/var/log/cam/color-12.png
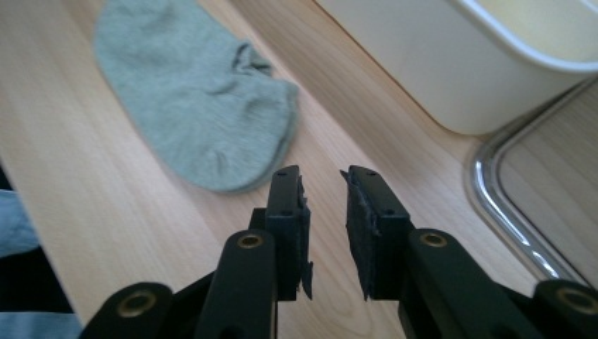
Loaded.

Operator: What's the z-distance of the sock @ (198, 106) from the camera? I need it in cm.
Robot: The sock @ (198, 106) sits about 18 cm away.
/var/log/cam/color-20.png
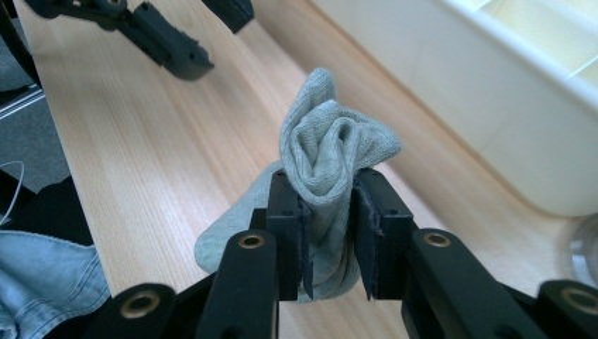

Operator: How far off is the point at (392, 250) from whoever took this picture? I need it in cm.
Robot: That's 7 cm.
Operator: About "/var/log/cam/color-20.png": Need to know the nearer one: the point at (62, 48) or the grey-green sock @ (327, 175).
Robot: The closer one is the grey-green sock @ (327, 175).
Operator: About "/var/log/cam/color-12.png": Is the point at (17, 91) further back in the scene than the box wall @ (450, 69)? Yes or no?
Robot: Yes.
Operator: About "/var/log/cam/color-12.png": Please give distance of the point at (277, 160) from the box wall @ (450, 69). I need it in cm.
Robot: Best guess: 10 cm.
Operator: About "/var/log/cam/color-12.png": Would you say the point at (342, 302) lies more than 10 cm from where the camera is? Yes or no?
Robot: Yes.
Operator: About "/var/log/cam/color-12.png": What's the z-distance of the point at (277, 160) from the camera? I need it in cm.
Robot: It's roughly 17 cm from the lens.
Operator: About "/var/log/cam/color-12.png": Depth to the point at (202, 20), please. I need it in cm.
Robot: I'd say 20 cm.
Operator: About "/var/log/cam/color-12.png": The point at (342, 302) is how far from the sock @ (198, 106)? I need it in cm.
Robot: Roughly 13 cm.
